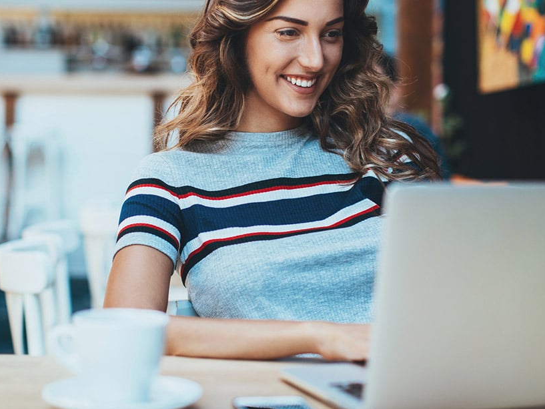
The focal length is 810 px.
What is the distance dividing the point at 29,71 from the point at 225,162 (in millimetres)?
5704

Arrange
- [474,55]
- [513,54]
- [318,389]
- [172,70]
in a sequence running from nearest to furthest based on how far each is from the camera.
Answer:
[318,389] < [513,54] < [474,55] < [172,70]

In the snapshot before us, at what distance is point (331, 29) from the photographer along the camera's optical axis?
1.45m

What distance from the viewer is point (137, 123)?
5058mm

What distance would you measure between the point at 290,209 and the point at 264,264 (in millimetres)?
135

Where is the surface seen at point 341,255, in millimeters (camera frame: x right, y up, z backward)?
(112, -84, -1325)

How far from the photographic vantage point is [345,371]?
33.3 inches

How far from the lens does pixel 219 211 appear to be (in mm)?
1342

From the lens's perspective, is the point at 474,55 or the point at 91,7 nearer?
the point at 474,55

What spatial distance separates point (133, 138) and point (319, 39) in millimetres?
3750

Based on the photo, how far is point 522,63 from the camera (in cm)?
438

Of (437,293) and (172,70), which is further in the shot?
(172,70)

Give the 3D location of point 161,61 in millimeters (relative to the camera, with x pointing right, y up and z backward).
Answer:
(-991, 1270, -7171)

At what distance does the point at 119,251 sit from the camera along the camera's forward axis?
1.22m

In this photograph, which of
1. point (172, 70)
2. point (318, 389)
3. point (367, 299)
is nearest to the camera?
point (318, 389)

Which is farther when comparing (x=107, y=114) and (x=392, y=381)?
(x=107, y=114)

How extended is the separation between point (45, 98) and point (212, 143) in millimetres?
3782

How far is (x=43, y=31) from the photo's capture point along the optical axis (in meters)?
7.09

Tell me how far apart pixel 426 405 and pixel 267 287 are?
605 mm

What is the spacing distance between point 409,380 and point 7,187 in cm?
455

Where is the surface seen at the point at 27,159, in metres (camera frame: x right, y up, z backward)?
(-1.48, 0.27, -4.84)

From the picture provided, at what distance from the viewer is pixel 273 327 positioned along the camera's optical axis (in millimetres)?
997

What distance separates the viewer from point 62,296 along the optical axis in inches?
72.3
